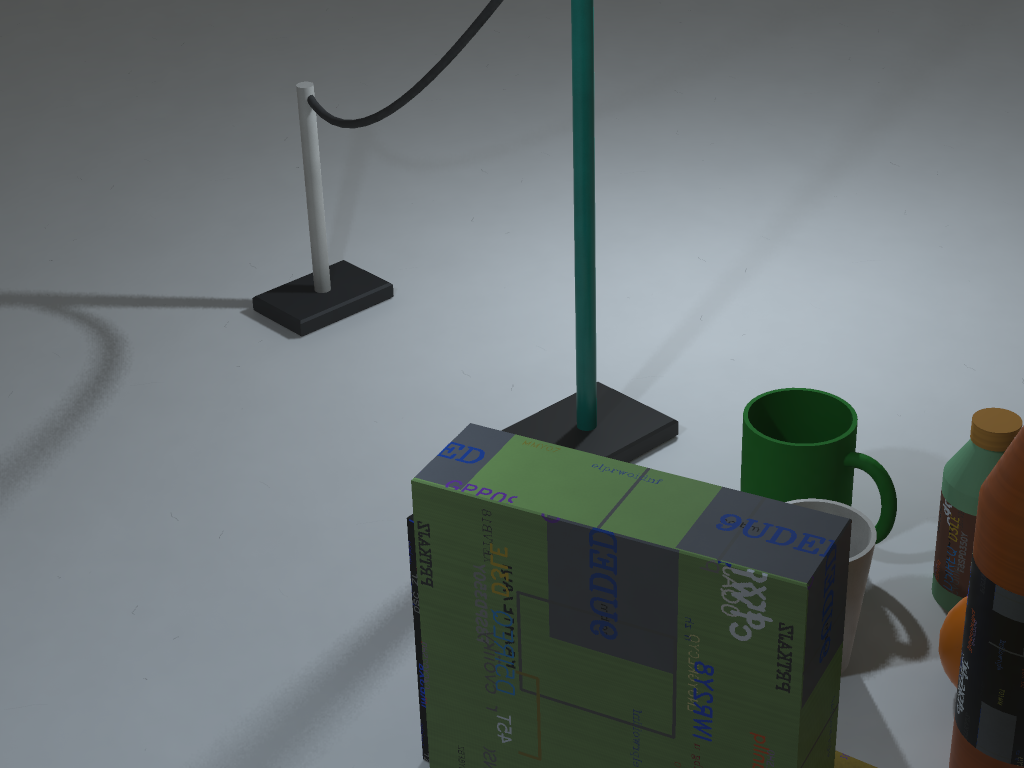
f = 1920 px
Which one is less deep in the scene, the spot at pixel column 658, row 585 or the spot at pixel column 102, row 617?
The spot at pixel column 658, row 585
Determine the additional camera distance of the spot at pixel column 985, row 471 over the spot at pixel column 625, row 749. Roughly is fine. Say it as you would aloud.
Twenty-nine centimetres
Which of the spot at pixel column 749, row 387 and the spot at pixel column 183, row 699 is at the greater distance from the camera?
The spot at pixel column 749, row 387
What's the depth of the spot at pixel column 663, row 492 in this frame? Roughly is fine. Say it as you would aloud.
Eighty-five centimetres
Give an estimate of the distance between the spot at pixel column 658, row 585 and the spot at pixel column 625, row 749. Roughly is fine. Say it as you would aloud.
Ten centimetres
